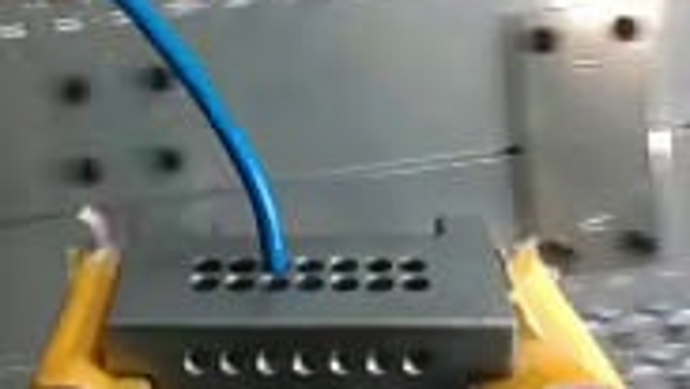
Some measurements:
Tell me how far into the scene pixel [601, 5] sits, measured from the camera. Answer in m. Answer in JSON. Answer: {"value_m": 0.418}
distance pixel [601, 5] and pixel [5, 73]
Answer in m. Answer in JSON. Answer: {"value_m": 0.218}
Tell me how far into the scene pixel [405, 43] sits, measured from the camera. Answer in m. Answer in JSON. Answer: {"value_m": 0.414}
